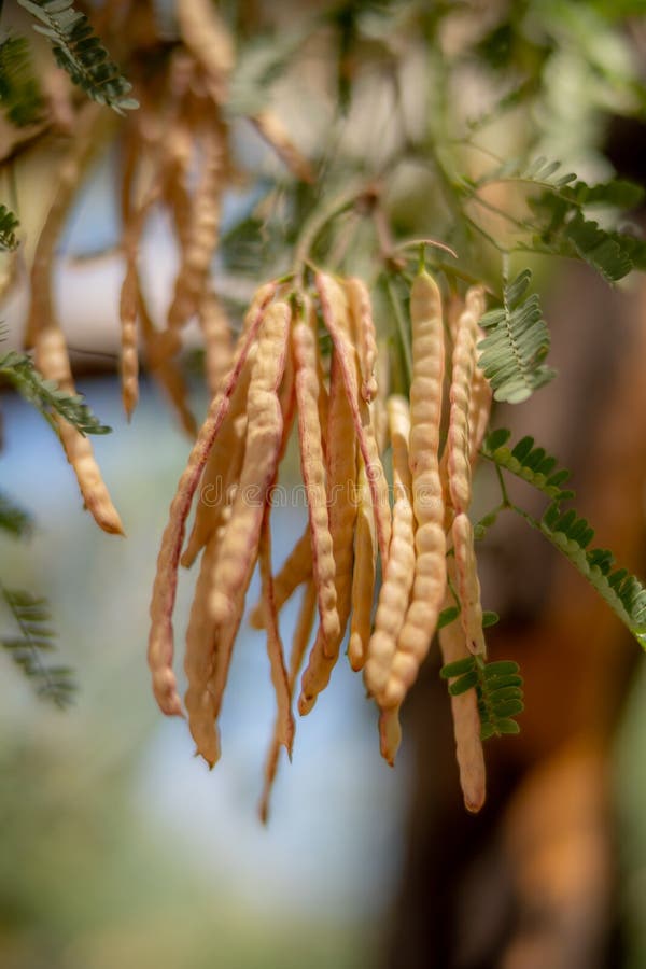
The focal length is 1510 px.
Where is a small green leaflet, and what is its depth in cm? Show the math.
Location: (516, 343)
Endpoints: (514, 403), (523, 269)
Apparent size = sqrt((523 - 514)^2 + (403 - 269)^2) = 134 px
Physical size: about 4.6 cm
Depth = focal length * physical size / apparent size = 1510 * 4.6 / 134 = 51.8 cm
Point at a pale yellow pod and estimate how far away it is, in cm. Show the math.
Location: (180, 519)
Endpoints: (160, 706), (264, 286)
Apparent size = sqrt((264 - 160)^2 + (706 - 286)^2) = 433 px
Physical size: about 14.3 cm
Depth = focal length * physical size / apparent size = 1510 * 14.3 / 433 = 49.9 cm
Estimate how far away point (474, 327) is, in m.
0.535
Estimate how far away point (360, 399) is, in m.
0.509
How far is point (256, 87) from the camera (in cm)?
67.8
